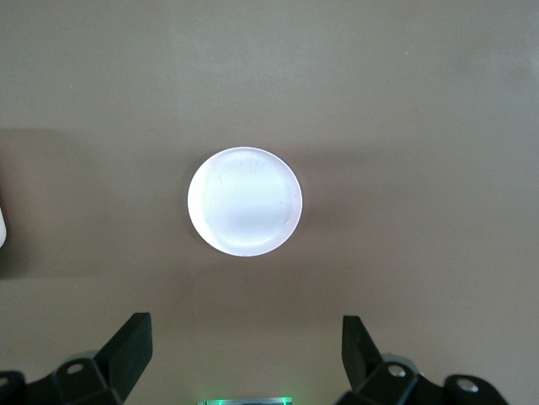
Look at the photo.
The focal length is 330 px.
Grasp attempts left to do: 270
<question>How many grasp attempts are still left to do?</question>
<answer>There are 270 grasp attempts left to do.</answer>
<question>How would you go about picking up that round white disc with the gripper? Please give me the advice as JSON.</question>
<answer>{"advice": "Approach slowly, grip it gently by opposite edges, and keep it level while lifting."}</answer>
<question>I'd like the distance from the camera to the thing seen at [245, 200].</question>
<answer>545 mm</answer>
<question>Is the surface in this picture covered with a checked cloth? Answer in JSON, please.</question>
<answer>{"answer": "no"}</answer>
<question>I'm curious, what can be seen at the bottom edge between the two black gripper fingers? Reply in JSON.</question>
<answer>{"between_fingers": "a thin strip with a green glow"}</answer>
